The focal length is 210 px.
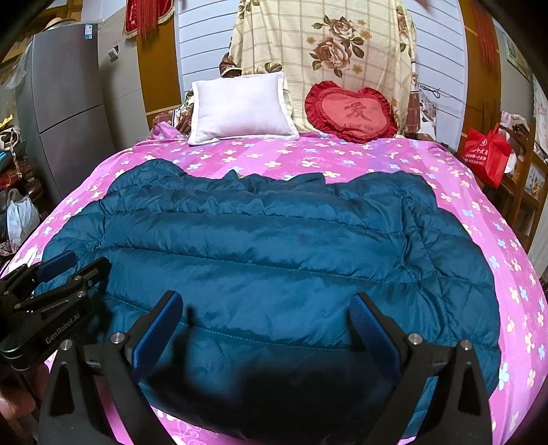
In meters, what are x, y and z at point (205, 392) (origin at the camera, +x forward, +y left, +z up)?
(0.089, 0.033, -0.089)

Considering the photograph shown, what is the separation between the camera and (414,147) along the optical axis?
661 millimetres

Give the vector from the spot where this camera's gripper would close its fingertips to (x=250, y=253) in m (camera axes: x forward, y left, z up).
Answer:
(0.025, 0.012, 0.022)

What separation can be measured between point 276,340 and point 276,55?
3.547 feet

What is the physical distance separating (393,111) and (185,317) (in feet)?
3.683

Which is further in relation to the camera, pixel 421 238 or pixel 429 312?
pixel 421 238

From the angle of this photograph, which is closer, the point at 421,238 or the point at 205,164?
the point at 421,238

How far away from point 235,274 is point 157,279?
0.196 feet

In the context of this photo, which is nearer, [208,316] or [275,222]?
[208,316]

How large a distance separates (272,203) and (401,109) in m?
0.981

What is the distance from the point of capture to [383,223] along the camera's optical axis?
0.181 meters

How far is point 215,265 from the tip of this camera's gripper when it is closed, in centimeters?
4.3

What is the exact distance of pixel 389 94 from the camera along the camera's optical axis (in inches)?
28.63

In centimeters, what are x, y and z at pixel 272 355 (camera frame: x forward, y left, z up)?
(10.7, -0.5, -7.0)

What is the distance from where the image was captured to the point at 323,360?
0.337 ft

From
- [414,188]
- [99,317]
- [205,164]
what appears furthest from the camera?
[205,164]

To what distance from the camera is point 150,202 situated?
0.218 meters

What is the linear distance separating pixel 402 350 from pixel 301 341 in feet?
0.221

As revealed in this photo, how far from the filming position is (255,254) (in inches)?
6.05

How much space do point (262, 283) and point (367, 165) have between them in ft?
1.706

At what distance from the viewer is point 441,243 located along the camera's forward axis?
0.470ft

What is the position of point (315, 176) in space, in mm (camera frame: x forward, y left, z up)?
(335, -84, 96)

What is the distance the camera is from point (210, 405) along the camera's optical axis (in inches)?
3.31

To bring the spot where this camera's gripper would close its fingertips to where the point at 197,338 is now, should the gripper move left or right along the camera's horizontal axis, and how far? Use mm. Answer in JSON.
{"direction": "left", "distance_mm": 42}

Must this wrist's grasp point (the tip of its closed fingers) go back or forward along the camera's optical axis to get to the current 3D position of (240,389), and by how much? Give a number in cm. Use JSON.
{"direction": "back", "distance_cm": 3.8}

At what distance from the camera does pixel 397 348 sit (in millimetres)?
59

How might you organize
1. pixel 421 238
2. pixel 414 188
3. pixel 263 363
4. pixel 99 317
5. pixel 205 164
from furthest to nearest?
1. pixel 205 164
2. pixel 414 188
3. pixel 421 238
4. pixel 99 317
5. pixel 263 363
